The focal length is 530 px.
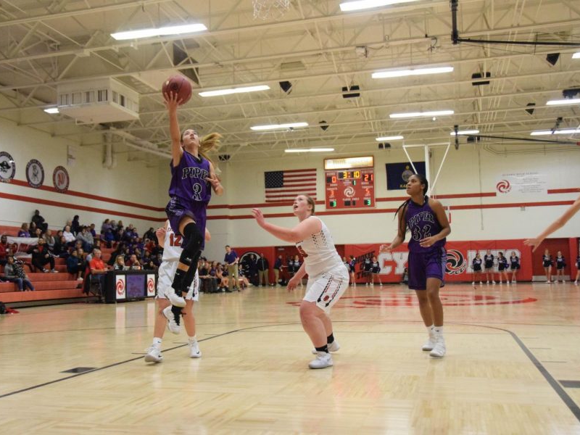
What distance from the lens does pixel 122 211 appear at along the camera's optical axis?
26.6 m

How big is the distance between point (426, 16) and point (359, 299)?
830cm

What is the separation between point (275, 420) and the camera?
2.79 m

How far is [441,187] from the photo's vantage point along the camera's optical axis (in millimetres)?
27609

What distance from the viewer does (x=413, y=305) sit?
11896mm

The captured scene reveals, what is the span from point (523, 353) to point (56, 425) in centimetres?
401

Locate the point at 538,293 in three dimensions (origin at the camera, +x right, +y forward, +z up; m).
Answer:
(7.66, 16.32, -2.34)

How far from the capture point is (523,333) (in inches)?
254

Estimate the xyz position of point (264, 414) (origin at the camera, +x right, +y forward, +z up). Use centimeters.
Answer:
(-14, 292, -110)

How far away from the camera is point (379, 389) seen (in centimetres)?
350

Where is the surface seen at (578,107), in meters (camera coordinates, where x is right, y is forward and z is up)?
(12.90, 23.72, 4.92)

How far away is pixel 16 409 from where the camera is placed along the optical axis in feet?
10.1

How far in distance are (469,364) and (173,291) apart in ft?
8.25

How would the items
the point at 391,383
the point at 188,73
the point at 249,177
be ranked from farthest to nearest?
the point at 249,177 → the point at 188,73 → the point at 391,383

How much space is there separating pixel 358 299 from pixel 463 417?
40.9 ft

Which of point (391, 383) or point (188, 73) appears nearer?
point (391, 383)

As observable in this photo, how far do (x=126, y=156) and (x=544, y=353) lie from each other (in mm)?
25494

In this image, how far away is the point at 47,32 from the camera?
15.8m

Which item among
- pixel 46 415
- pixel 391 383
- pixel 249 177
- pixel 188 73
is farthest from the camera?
pixel 249 177

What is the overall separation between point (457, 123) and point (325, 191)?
764 centimetres

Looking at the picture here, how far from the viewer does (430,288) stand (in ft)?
16.3

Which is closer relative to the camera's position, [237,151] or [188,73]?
[188,73]
